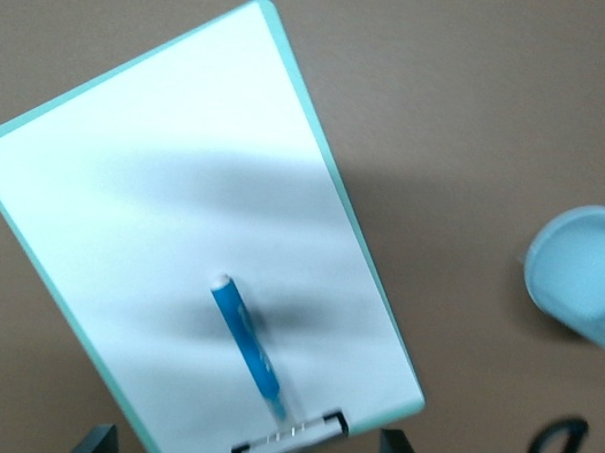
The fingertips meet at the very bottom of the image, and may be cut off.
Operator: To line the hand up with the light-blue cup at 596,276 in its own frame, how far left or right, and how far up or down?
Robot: 23.5 cm to the right; 4.3 cm up
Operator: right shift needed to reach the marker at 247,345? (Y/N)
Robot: N
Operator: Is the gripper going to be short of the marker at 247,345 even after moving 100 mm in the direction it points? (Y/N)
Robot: Y
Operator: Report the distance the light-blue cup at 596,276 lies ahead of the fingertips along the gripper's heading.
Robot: ~15.3 cm
